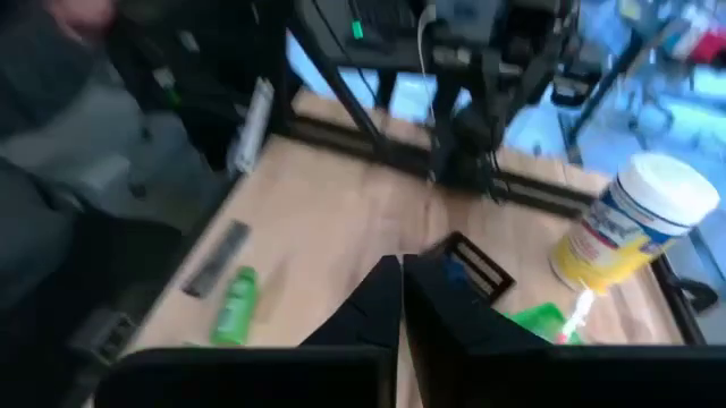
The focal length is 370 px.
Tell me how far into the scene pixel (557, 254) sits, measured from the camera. 588 mm.
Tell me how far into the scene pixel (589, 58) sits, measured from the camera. 366 mm.
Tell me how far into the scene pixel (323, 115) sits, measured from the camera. 754 mm.
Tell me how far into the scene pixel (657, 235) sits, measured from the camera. 464 mm.
